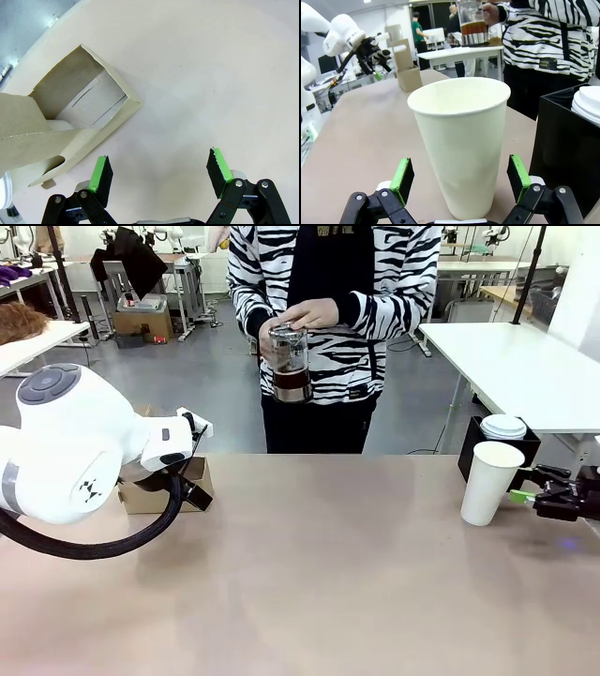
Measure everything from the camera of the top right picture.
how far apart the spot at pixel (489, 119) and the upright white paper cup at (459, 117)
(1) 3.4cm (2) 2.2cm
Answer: 2
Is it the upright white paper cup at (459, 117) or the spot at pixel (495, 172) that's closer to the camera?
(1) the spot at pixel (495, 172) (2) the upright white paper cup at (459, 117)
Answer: 2
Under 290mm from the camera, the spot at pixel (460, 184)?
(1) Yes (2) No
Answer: 1
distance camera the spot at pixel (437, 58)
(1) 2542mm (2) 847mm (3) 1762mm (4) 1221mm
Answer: 3
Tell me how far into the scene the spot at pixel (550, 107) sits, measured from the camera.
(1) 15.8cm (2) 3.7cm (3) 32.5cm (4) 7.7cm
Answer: 1
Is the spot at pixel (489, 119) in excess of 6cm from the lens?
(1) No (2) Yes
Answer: 2
